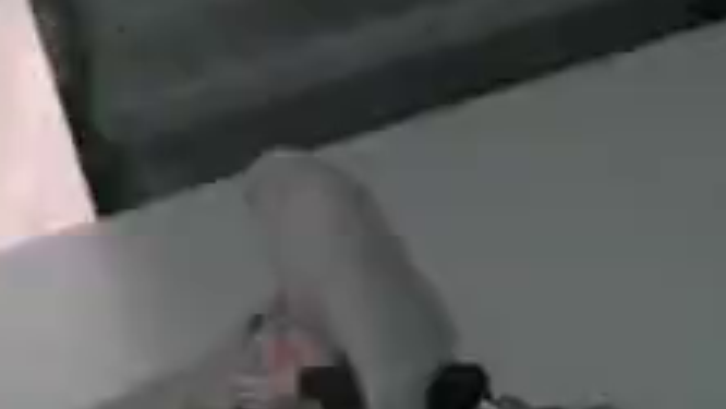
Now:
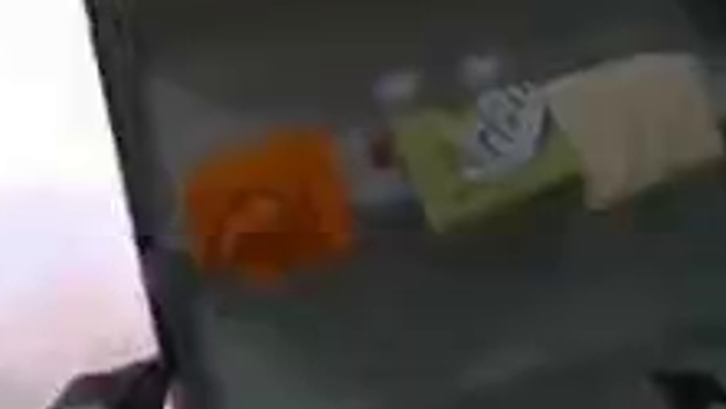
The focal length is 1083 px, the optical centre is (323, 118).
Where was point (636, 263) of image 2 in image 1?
out of view
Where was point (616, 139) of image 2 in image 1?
out of view
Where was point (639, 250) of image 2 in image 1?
out of view
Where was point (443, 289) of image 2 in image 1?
out of view
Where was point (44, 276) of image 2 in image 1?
out of view
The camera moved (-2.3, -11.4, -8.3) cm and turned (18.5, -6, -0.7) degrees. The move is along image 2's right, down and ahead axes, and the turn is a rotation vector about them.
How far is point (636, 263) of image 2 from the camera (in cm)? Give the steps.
Match in image 1: out of view, so can't triangulate
Depth ~ 165.4 cm
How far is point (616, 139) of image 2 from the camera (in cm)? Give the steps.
Match in image 1: out of view, so can't triangulate
Depth ~ 127.0 cm
